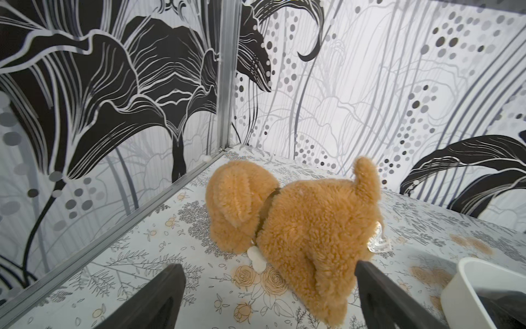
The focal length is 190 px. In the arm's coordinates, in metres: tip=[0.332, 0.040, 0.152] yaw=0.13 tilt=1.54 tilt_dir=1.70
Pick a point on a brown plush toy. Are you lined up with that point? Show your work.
Brown plush toy: at (307, 221)
Going straight down, the gripper lands: below the picture
Offset right in the picture ≈ 0.054 m
Offset up in the picture ≈ 0.086 m
Picture right, in the arm's axes = (cos(yaw), sin(yaw)) = (cos(0.13), sin(0.13)) = (0.992, 0.130)
Picture up, in the arm's axes = (-sin(yaw), cos(yaw)) = (-0.130, 0.992)
Move = offset right · picture right + offset up · picture up = 0.054 · (0.992, 0.130) + 0.086 · (-0.130, 0.992) = (0.042, 0.092) m
Target = tip + move = (0.332, 0.040) + (0.042, 0.092) = (0.374, 0.132) m
Length of the move = √(0.042² + 0.092²) = 0.101 m
Lined up (within 0.02 m)? 0.101 ≥ 0.02, so no
